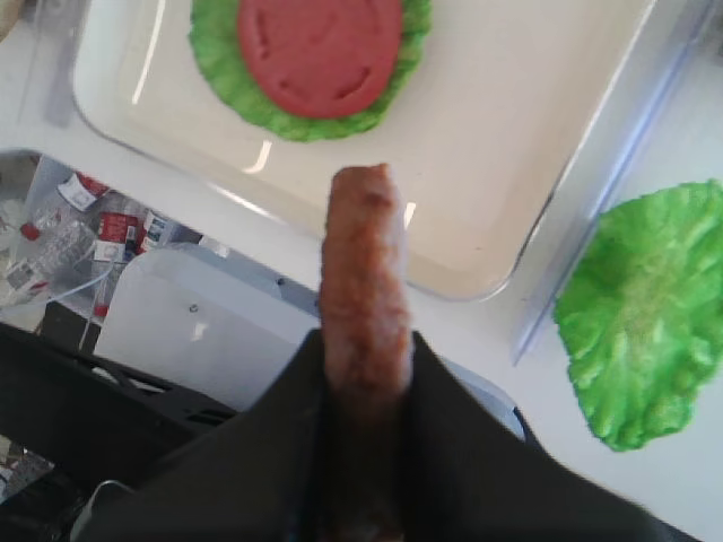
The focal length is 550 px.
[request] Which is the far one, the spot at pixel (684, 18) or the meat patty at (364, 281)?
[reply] The spot at pixel (684, 18).
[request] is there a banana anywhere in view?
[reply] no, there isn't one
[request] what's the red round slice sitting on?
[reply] it's on a green lettuce leaf in the cream tray.
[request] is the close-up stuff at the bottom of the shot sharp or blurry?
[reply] blurry, out of focus
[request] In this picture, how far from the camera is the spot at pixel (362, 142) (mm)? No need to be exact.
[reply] About 292 millimetres.
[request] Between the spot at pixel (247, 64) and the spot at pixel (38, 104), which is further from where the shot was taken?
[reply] The spot at pixel (38, 104).
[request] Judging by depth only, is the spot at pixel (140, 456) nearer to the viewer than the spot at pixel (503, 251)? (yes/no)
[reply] No.
